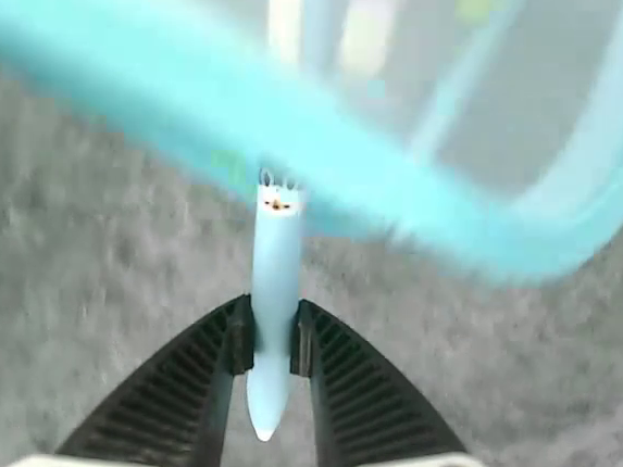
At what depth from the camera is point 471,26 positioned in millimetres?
158

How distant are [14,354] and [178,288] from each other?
3.10 inches

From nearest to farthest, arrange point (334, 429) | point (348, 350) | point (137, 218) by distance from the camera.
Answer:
point (334, 429), point (348, 350), point (137, 218)

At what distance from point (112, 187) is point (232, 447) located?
0.130 metres

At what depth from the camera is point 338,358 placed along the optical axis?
4.26 inches

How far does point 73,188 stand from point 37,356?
0.080 m

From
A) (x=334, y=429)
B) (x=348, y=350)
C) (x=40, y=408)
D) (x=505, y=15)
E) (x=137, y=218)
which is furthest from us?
(x=40, y=408)

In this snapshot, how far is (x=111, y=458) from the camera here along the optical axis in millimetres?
77

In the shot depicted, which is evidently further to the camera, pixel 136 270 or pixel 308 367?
pixel 136 270

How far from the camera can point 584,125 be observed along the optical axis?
16.7 centimetres

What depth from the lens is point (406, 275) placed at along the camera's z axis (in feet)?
0.631

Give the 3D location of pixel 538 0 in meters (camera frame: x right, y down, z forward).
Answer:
(0.071, -0.073, 0.154)

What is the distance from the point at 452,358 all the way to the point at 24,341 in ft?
0.587

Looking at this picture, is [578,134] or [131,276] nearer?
[578,134]

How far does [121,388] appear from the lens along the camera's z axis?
0.307 ft

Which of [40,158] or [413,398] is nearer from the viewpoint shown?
[413,398]

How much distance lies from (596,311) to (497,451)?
0.262ft

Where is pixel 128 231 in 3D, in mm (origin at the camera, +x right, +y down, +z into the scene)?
(-68, -1, 183)

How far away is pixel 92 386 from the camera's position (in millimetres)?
211

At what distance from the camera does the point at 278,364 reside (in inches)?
5.29

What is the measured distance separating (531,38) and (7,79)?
17.1cm

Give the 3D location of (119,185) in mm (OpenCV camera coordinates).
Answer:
(-69, -17, 176)

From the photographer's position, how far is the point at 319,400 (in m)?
0.098
